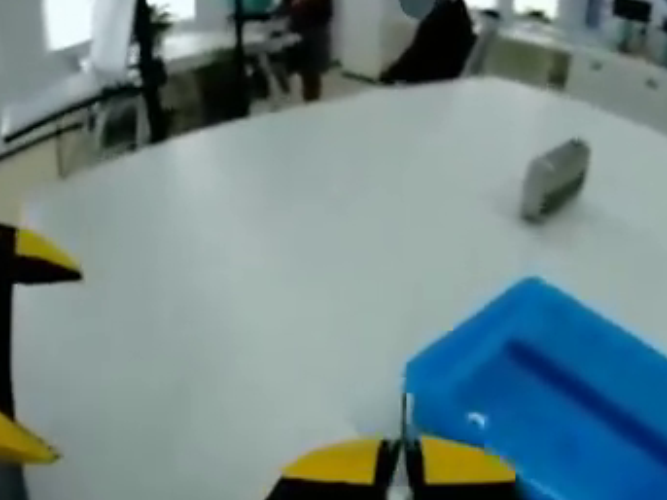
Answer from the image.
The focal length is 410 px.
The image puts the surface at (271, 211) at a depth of 44.6 cm.
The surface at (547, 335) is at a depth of 24.5 cm.
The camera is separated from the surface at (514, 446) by 20.6 cm.
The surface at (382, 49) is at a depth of 353.2 cm.
